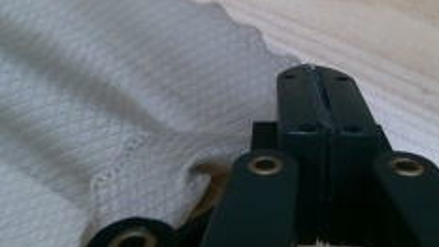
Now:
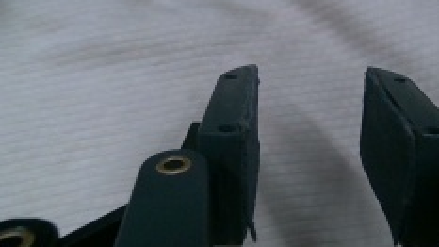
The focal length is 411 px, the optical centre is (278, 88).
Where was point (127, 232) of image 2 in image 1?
on the gripper
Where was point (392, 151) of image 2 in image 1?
on the gripper
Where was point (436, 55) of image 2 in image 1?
[38, 138]
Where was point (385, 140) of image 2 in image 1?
on the gripper
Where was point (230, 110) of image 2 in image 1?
on the gripper
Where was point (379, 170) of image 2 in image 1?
on the gripper
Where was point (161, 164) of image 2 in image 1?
on the gripper
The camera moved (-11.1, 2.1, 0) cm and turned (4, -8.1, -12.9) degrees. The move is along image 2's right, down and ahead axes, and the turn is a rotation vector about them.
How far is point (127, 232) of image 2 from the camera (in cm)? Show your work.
Match in image 1: it moves with the camera, so can't triangulate
Estimated depth ≈ 5.2 cm
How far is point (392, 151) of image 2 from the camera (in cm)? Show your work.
Match in image 1: it moves with the camera, so can't triangulate
Estimated depth ≈ 7.8 cm
